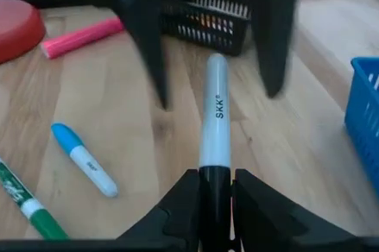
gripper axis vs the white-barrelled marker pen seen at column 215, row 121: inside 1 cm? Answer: no
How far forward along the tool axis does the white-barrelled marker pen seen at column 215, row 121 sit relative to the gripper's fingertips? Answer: ~7 mm
